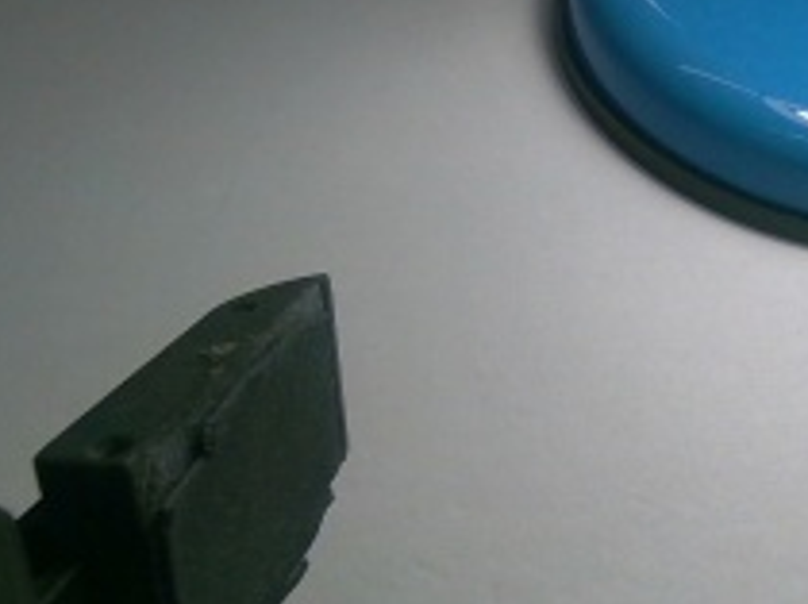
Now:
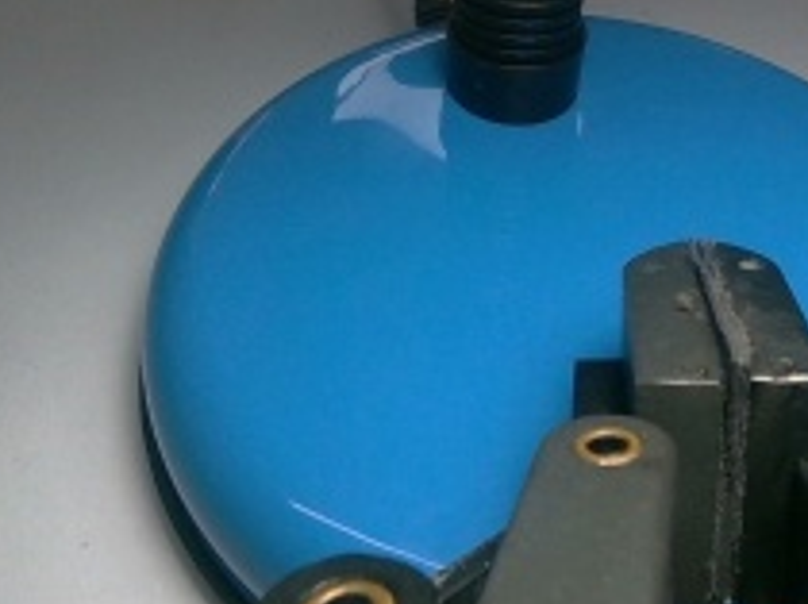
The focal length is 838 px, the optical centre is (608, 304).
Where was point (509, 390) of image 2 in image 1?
[806, 24]
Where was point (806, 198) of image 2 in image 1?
out of view
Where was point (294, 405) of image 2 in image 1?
[679, 17]
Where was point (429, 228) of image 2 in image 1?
out of view
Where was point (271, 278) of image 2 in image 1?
out of view
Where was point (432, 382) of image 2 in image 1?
[759, 15]
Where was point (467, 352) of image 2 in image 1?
[778, 3]
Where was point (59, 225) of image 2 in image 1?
out of view
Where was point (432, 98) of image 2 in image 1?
out of view
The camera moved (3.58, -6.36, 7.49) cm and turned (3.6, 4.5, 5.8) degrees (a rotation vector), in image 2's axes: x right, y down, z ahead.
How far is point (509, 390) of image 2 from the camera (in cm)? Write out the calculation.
Same point in image 1: (806, 24)
Lens distortion: small
With the camera's turn undone = (806, 24) rotated by (-3.6, -4.5, -5.8) degrees = (709, 70)
Shift in y = 70 - 390 = -320 px
Pixels from centre = 70 - 304 = -234 px
Depth = (focal length * move down - pixels from centre * move ahead) / shift = (838 * (-6.36) - (-234) * 7.49) / (-320) = (-5329.68 - (-1752.66)) / (-320) = -3577.02 / (-320) = 11.2 cm
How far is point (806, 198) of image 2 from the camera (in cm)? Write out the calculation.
Same point in image 1: out of view, so can't triangulate
Depth ~ 14.1 cm
